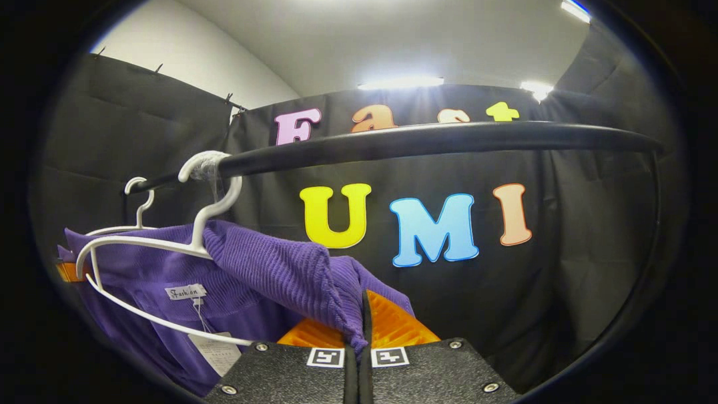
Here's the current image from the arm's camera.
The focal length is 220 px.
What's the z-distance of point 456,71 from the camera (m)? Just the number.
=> 2.125
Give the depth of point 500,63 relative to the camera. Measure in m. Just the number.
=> 1.741
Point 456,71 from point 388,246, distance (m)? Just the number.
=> 2.758
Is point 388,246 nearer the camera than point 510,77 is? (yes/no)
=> yes
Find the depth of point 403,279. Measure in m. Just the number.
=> 0.812
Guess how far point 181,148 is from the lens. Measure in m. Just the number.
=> 0.805
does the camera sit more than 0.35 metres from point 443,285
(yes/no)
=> yes
